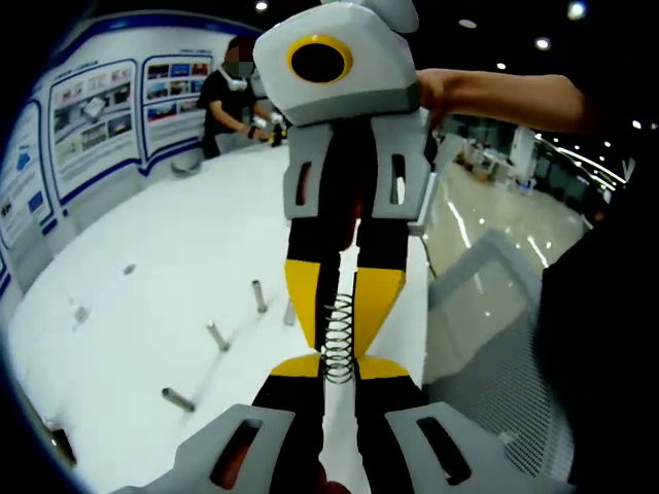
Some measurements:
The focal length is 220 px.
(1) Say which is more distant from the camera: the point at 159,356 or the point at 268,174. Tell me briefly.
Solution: That would be the point at 268,174.
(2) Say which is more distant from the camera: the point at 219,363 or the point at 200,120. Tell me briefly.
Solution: The point at 200,120, I'd say.
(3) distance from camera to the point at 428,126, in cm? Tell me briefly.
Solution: Close to 9.0 centimetres.
